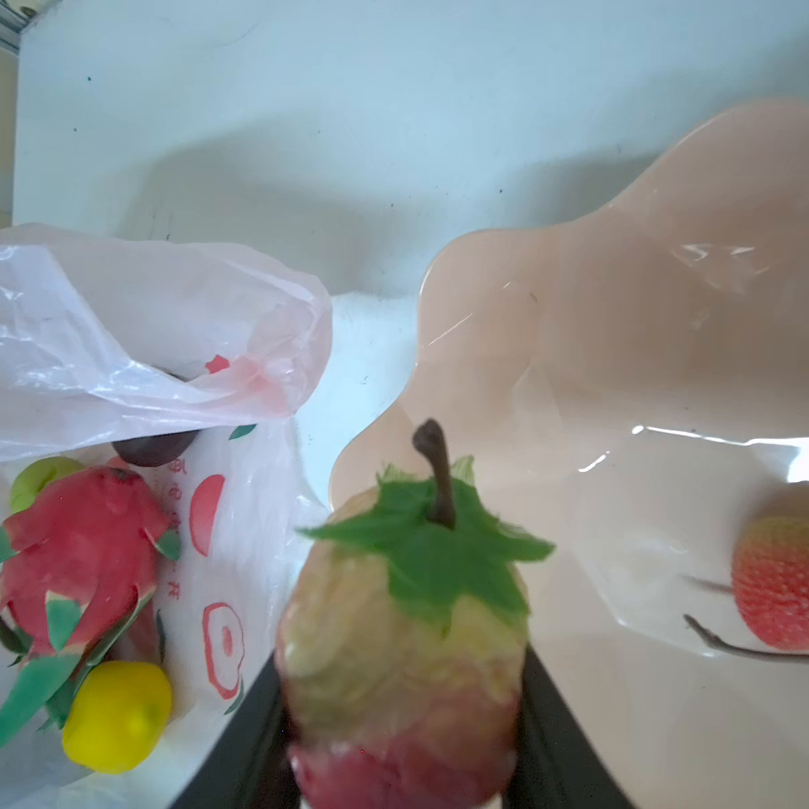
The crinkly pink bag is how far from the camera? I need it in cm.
16.8
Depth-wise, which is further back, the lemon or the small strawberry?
lemon
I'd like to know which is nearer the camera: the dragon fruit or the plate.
plate
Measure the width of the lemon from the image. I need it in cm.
6.3
